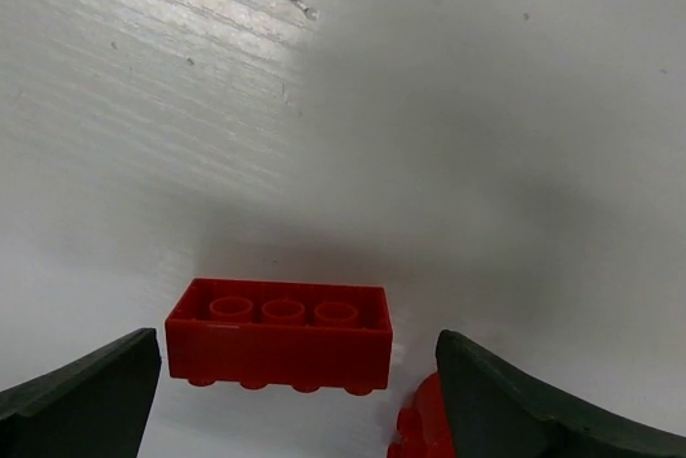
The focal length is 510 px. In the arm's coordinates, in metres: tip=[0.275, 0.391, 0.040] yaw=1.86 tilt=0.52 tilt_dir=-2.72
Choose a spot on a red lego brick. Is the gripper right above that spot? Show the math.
Red lego brick: pixel (257, 334)
Where the gripper would land: (296, 343)
Error right in the picture ≈ -0.010 m
Error up in the picture ≈ 0.006 m
Picture right, in the arm's axes = (cos(yaw), sin(yaw)) = (cos(1.86), sin(1.86)) = (-0.285, 0.958)
Picture up, in the arm's axes = (-sin(yaw), cos(yaw)) = (-0.958, -0.285)
Move = error right × picture right + error up × picture up = -0.010 × (-0.285, 0.958) + 0.006 × (-0.958, -0.285) = (-0.003, -0.011) m
Target = tip + move = (0.275, 0.391) + (-0.003, -0.011) = (0.272, 0.380) m
Length of the move = √((-0.003)² + (-0.011)²) = 0.011 m
Lined up (within 0.02 m)? 0.011 < 0.02, so yes
